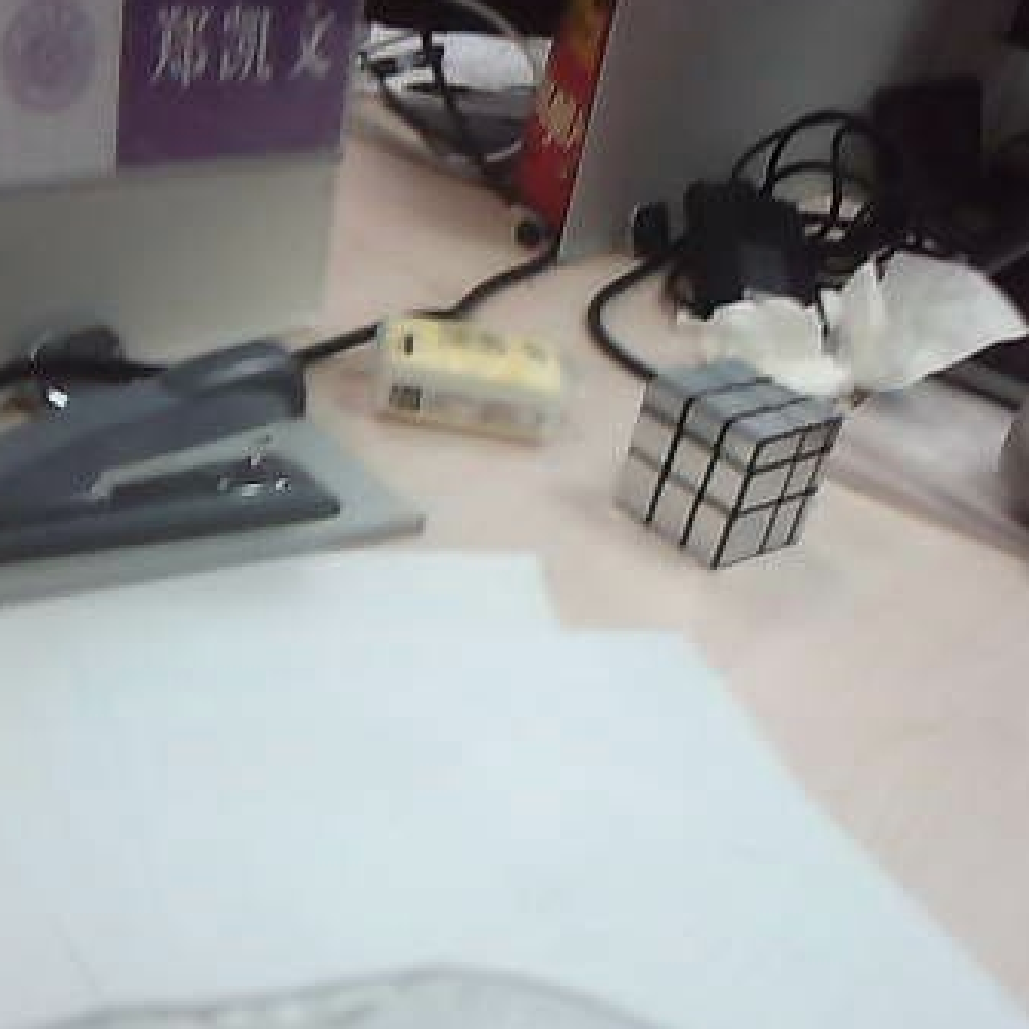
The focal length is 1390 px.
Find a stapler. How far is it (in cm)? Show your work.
Pixel: (160, 457)
Endpoints: (119, 387), (142, 539)
Apparent span = √((142 − 119)² + (539 − 387)²) = 154 px
Real span ≈ 4.9 cm
Depth = focal length × real span ÷ apparent span = 1390 × 4.9 ÷ 154 = 44.2 cm
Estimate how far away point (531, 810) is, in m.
0.40
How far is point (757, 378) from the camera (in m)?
0.56
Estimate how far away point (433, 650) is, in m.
0.46
